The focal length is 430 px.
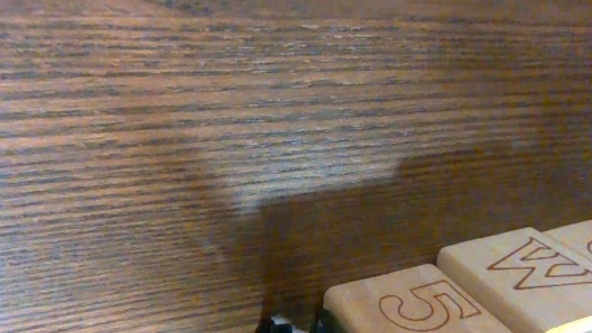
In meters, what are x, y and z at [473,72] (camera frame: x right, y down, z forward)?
(0.037, -0.019, 0.090)

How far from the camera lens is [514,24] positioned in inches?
3.53

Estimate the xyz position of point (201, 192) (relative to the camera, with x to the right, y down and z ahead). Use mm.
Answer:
(-17, 5, 78)

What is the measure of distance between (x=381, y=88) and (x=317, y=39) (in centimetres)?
1.6

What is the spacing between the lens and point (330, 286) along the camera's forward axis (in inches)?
3.79

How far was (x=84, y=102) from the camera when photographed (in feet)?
0.22

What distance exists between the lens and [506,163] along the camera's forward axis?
0.336 feet

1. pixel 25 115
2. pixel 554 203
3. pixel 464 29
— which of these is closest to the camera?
pixel 25 115

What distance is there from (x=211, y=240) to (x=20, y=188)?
0.111 feet

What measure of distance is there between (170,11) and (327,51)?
28mm

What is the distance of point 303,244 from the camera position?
0.09 metres

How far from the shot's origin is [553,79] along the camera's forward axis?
99 mm

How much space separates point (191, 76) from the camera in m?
0.07

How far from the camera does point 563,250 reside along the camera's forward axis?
0.339ft

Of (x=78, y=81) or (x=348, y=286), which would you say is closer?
(x=78, y=81)

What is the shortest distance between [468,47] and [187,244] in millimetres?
68

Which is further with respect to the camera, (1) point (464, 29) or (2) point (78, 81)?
(1) point (464, 29)

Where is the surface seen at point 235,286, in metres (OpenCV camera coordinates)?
(-0.013, 0.025, 0.087)

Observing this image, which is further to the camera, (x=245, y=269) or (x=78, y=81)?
(x=245, y=269)

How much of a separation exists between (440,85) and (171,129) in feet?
0.18

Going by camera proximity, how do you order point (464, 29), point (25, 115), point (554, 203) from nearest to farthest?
point (25, 115) < point (464, 29) < point (554, 203)

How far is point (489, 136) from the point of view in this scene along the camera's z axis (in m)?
0.10

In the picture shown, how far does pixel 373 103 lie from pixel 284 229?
3.1 centimetres
